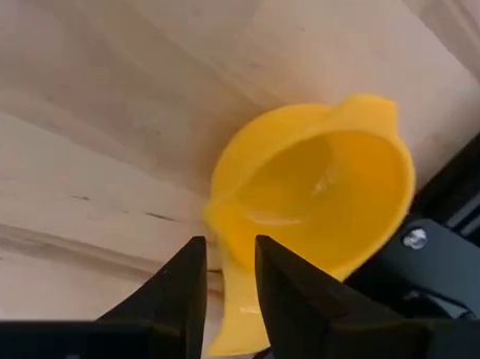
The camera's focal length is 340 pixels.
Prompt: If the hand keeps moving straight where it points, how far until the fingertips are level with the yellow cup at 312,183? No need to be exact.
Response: The yellow cup at 312,183: 3 cm.

